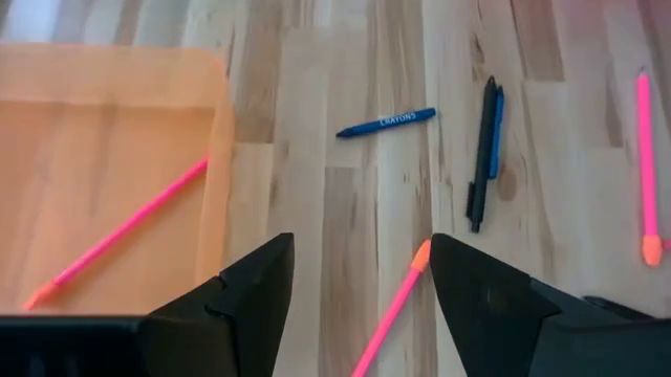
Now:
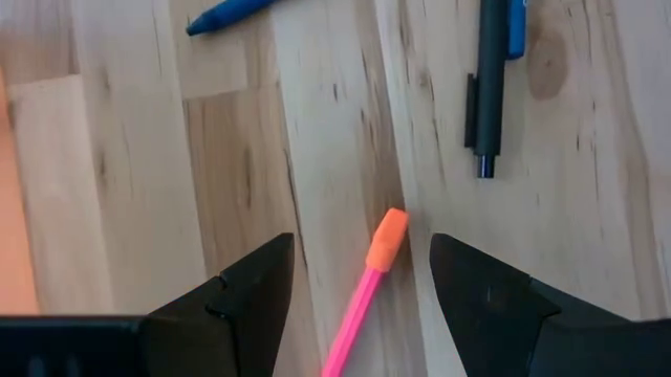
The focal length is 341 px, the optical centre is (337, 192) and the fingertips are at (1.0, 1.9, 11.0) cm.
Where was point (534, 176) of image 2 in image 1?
[498, 237]
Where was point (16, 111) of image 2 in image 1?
[235, 156]
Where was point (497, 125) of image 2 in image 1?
[482, 208]
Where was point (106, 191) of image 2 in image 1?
[273, 207]
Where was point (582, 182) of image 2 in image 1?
[521, 245]
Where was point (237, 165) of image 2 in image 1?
[348, 206]
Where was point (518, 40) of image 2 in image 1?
[494, 170]
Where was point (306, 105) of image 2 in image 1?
[389, 181]
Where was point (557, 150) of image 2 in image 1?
[510, 227]
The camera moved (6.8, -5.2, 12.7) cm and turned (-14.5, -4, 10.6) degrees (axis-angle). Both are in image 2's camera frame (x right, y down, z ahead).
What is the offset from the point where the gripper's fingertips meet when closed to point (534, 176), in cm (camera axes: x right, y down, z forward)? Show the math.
Match in image 1: (498, 237)
Lens distortion: small
Corrected for the turn = (498, 237) rotated by (14.5, 4, -10.6) degrees = (528, 116)
Disparity in y = 116 - 176 = -60 px
Pixels from centre = 116 - 192 = -76 px
Depth = (focal length * move down - pixels from centre * move ahead) / disparity = (341 * (-5.2) - (-76) * 12.7) / (-60) = (-1773.2 - (-965.2)) / (-60) = -808 / (-60) = 13.5 cm
Right of the camera = (x - centre x) * depth / focal length = (534 - 337) * 13.5 / 341 = 7.8 cm
Down from the camera = (y - centre y) * depth / focal length = (176 - 192) * 13.5 / 341 = -0.6 cm
Offset = (right, down, depth) - fingertips = (7.8, -0.6, 13.5) - (1.0, 1.9, 11.0) = (6.8, -2.5, 2.5) cm
If I closed now, would that point be between the fingertips? no
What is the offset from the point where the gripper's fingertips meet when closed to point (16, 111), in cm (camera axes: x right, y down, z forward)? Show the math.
Match in image 1: (235, 156)
Lens distortion: small
Corrected for the turn = (235, 156) rotated by (14.5, 4, -10.6) degrees = (243, 85)
Disparity in x = 243 - 16 = 227 px
Pixels from centre = 243 - 337 = -94 px
Depth = (focal length * move right - pixels from centre * move ahead) / disparity = (341 * 6.8 - (-94) * 12.7) / 227 = (2318.8 - (-1193.8)) / 227 = 3512.6 / 227 = 15.5 cm
Right of the camera ~ -14.8 cm
Down from the camera ~ -3.7 cm
Offset = (right, down, depth) - fingertips = (-14.8, -3.7, 15.5) - (1.0, 1.9, 11.0) = (-15.8, -5.6, 4.5) cm
If I closed now, would that point be between the fingertips? no
